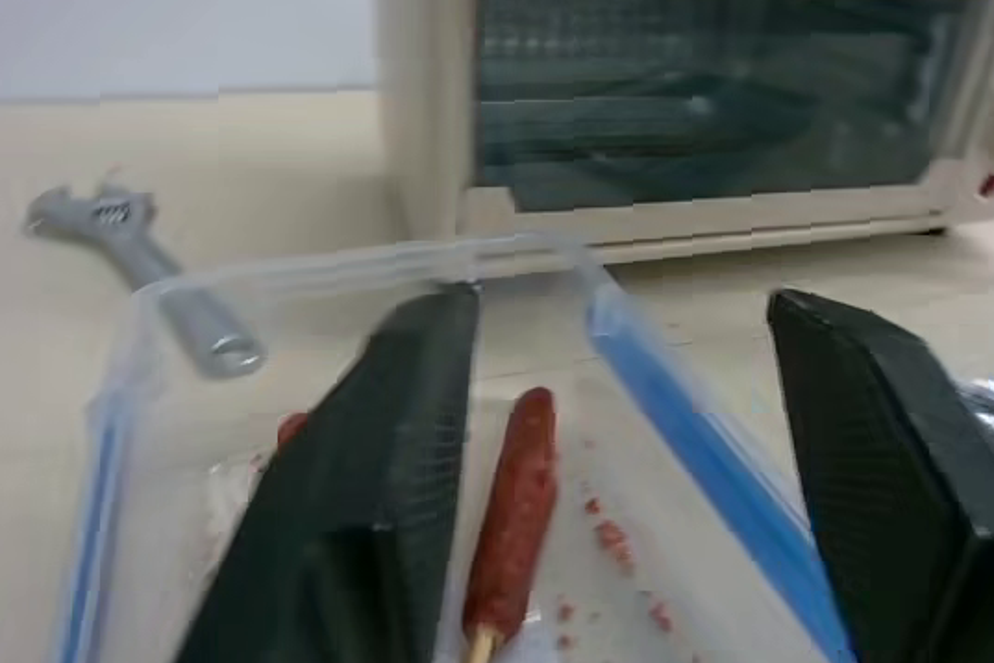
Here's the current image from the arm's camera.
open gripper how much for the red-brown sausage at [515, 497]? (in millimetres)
16 millimetres
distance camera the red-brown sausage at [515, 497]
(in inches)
7.5 inches
